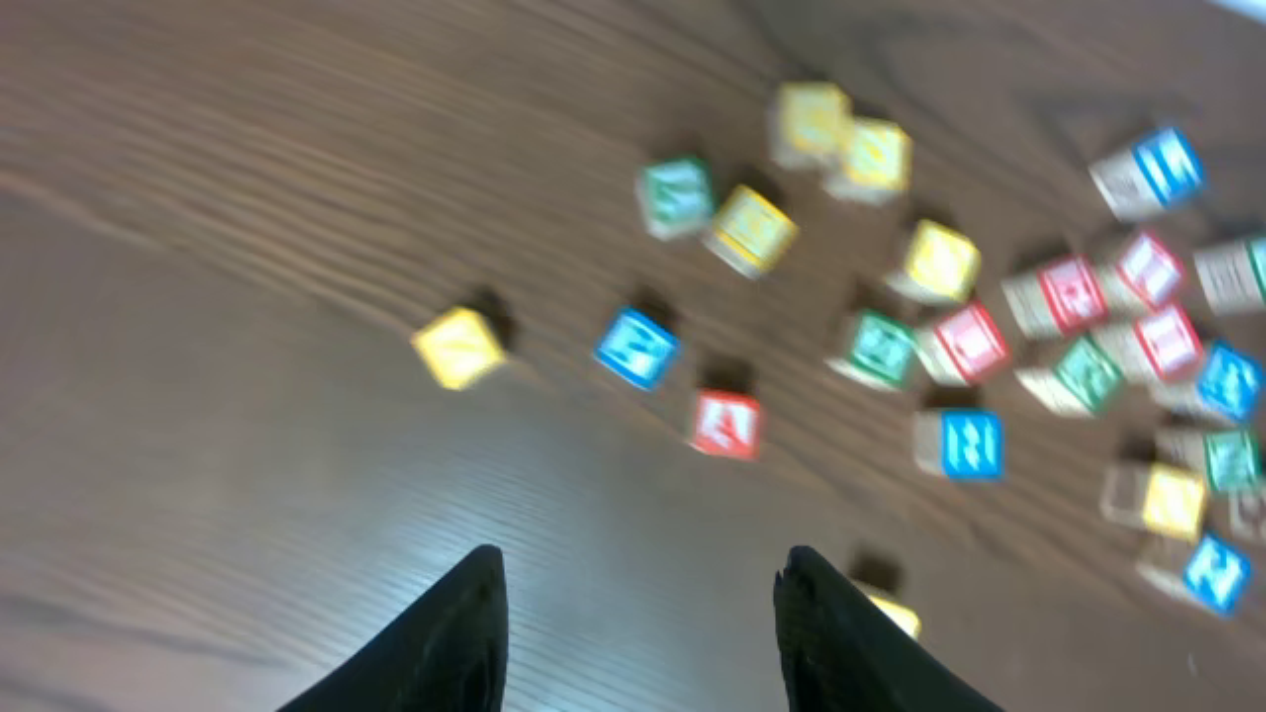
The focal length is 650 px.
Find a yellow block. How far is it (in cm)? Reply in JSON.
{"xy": [459, 349], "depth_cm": 31.4}
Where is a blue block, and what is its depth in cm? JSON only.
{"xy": [970, 426], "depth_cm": 32.5}
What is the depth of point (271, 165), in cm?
34.2
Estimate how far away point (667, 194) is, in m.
0.32
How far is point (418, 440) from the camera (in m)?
0.34
